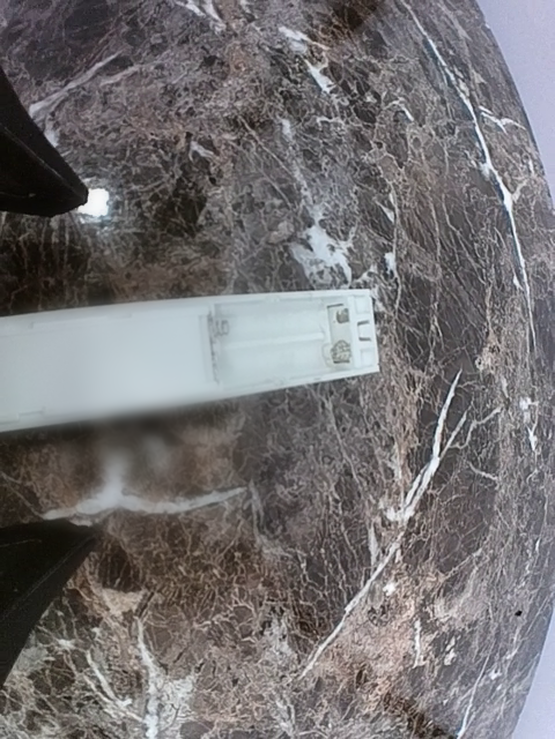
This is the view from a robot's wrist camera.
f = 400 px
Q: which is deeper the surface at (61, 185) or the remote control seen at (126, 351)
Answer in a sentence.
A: Comparing how far the surface at (61, 185) and the remote control seen at (126, 351) are from the camera, the farther is the remote control seen at (126, 351).
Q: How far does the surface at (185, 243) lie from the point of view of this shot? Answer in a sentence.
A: The surface at (185, 243) is at a depth of 128 millimetres.
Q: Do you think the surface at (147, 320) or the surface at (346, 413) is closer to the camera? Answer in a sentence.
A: Looking at the surface at (147, 320) and the surface at (346, 413), the camera sits closer to the surface at (147, 320).
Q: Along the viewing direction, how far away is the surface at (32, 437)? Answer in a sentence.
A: Relative to the camera, the surface at (32, 437) sits at a depth of 105 millimetres.
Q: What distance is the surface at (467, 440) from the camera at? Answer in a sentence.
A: The estimated depth of the surface at (467, 440) from the camera is 191 millimetres.
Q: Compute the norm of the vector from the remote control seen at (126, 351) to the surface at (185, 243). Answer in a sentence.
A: Going straight from the remote control seen at (126, 351) to the surface at (185, 243) covers 48 millimetres.
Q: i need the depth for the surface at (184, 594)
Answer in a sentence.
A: The surface at (184, 594) lies at roughly 125 millimetres from the camera.
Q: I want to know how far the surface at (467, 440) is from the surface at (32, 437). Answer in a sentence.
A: The actual distance between the surface at (467, 440) and the surface at (32, 437) is close to 197 millimetres.
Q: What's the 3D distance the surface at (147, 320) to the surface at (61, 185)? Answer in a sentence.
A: The distance from the surface at (147, 320) to the surface at (61, 185) is 42 millimetres.
